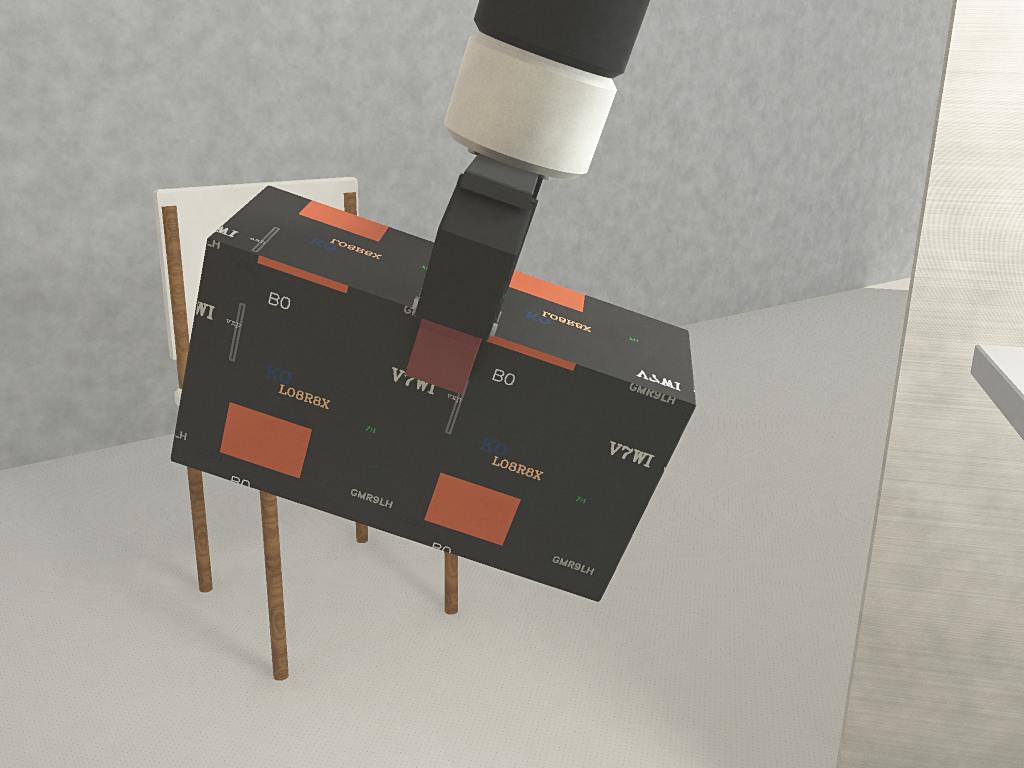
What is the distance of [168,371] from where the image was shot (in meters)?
2.850

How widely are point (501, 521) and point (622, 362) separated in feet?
0.268

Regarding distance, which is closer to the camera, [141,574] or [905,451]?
[905,451]

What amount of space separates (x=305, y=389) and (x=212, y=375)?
3.6cm

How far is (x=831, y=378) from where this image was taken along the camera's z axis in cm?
352.8

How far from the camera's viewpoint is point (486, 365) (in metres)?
0.352

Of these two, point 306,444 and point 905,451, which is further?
point 905,451

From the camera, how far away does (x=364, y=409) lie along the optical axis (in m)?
0.367

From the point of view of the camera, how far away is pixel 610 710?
171.0cm

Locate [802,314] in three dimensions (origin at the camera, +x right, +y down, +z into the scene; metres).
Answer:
(1.333, -0.319, 4.416)

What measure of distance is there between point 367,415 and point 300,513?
2.131 metres

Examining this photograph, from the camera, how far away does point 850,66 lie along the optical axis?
4422 millimetres

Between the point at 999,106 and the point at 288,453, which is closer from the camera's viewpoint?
the point at 288,453

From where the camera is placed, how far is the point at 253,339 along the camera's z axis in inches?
14.10

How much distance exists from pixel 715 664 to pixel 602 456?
1.606 metres

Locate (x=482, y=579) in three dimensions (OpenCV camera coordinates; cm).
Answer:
(-6.5, 43.3, 213.0)

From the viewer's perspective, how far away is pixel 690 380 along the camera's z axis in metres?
0.365
